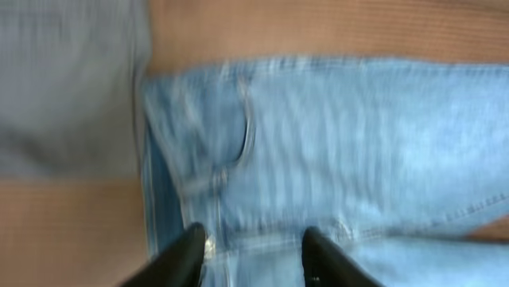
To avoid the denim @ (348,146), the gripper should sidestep left.
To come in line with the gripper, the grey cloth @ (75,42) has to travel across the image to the right.
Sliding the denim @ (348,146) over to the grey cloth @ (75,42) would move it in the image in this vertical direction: up.
